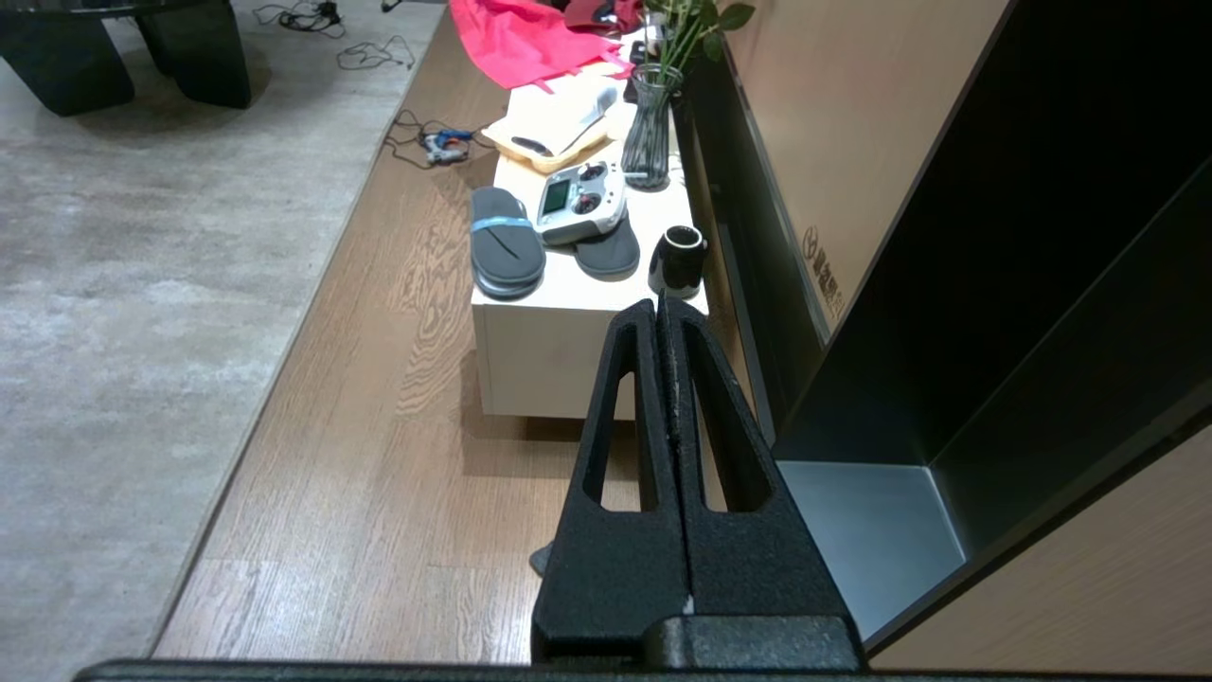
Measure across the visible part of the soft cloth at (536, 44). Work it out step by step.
Actual size: about 39.3 cm
Edge pixels: (463, 44), (613, 44)
Size in the image = 613 - 463 = 150 px
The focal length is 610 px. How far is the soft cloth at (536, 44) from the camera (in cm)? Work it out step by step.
Distance = focal length * actual size / size in the image = 610 * 39.3 / 150 = 159.8 cm
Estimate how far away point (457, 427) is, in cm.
124.1
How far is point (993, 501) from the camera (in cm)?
73.4
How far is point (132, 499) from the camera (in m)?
1.07
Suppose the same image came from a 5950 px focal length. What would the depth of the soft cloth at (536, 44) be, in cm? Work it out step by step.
Distance = focal length * actual size / size in the image = 5950 * 39.3 / 150 = 1558.9 cm
